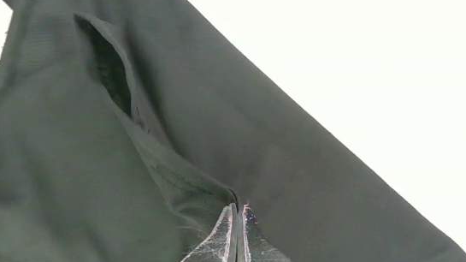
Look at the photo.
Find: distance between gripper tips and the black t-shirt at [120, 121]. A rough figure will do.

Approximately 0.09 metres

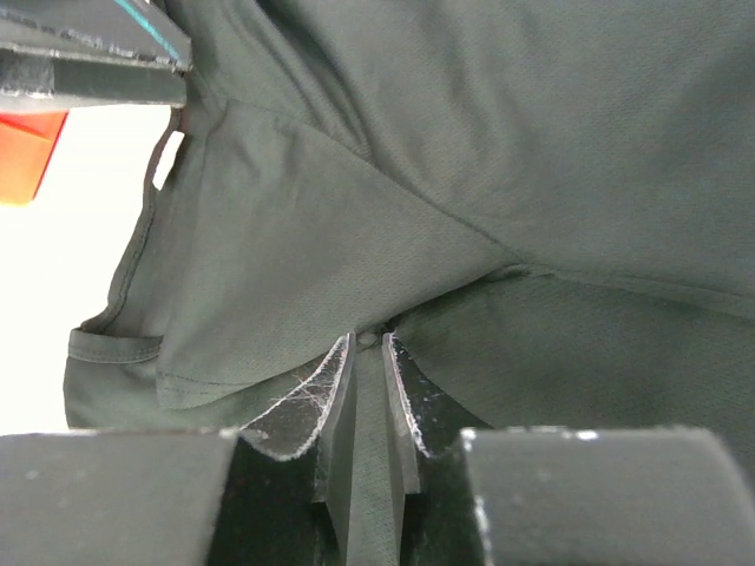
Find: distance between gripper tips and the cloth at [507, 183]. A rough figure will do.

Approximately 0.07 metres

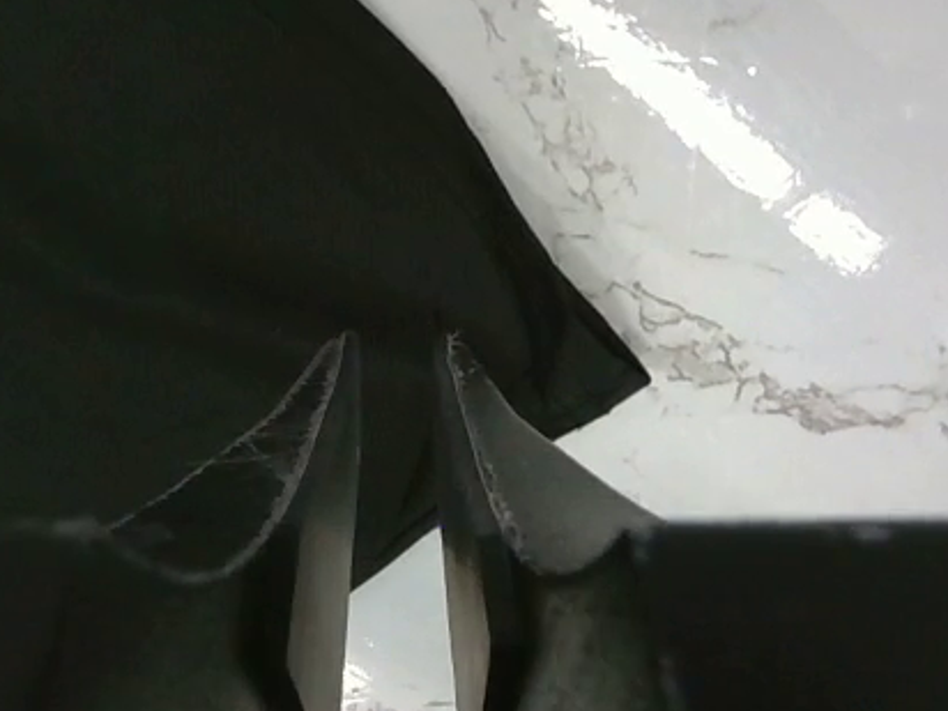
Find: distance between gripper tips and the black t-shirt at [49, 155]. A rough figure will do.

Approximately 0.10 metres

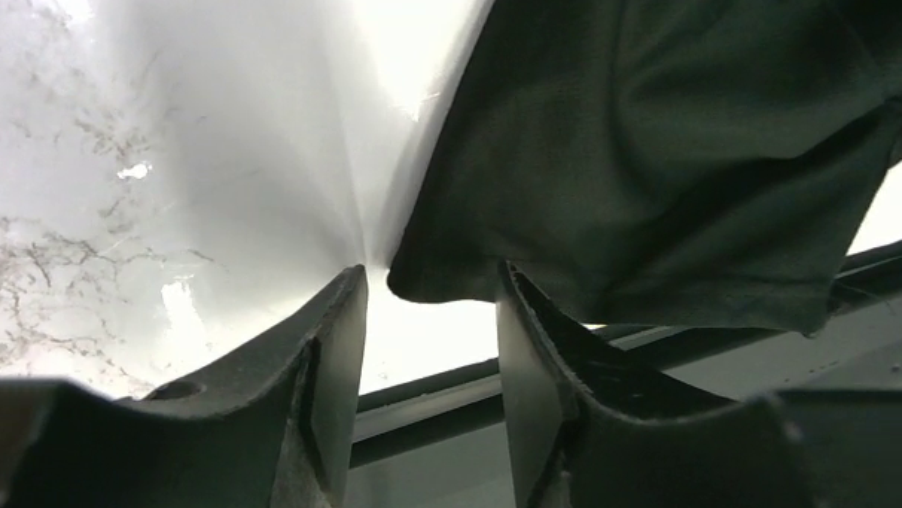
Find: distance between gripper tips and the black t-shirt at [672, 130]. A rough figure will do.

Approximately 0.08 metres

